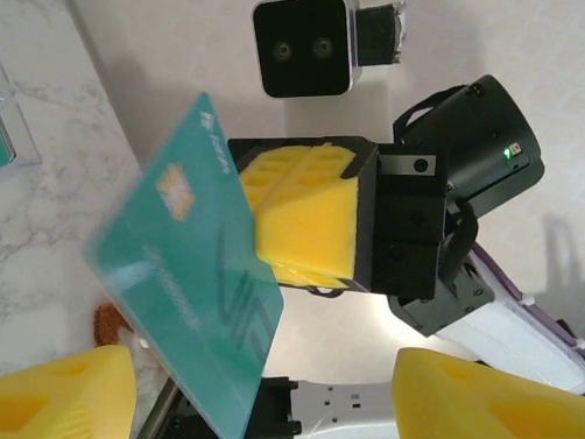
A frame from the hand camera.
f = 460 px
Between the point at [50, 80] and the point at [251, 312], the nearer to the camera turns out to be the point at [251, 312].
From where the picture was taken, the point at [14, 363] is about 33.5 cm away.
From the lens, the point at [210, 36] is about 65.7 cm away.
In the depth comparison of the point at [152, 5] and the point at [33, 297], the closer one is the point at [33, 297].
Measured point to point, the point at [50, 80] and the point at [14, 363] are 32.3 cm apart.
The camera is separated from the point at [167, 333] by 9.6 cm.
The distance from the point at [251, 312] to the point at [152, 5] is 64.7 cm.
